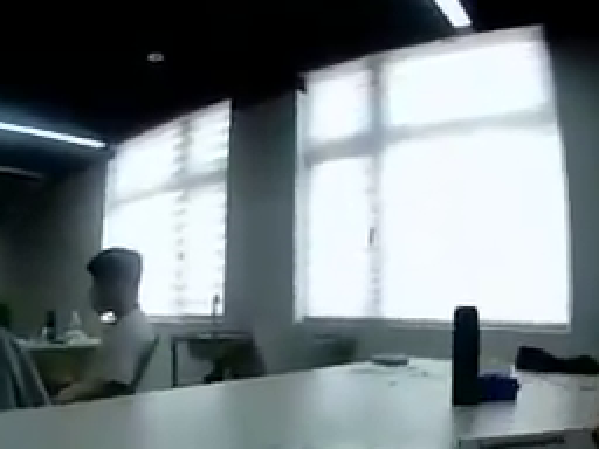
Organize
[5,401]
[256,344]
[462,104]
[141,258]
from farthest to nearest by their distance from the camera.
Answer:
1. [256,344]
2. [462,104]
3. [141,258]
4. [5,401]

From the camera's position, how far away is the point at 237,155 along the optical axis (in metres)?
3.787

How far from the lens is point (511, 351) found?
2418 millimetres

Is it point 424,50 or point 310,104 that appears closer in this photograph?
point 424,50

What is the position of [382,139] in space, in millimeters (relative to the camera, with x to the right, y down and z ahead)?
(519, -559, 3132)

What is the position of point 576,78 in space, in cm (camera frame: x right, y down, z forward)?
(150.9, -91.1, 240.6)

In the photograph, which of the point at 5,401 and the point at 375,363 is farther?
the point at 375,363

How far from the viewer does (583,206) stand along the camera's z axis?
7.539 ft

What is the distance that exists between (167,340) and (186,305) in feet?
1.137

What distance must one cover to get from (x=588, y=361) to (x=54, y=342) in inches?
130.12

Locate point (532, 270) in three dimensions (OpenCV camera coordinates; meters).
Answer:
(1.234, 0.196, 2.439)

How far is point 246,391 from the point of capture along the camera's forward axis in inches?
47.10

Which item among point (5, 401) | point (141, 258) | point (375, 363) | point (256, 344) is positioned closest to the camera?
point (5, 401)

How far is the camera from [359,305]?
3.056 metres

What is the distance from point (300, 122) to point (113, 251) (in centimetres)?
186.1

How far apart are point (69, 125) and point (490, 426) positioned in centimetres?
498.3

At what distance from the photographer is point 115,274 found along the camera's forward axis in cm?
198.2

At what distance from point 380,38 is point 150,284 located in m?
2.759

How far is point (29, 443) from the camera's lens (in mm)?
641

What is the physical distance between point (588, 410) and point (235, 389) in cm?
87.1

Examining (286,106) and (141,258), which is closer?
(141,258)

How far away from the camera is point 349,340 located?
302.3 cm

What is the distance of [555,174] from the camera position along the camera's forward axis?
2437mm
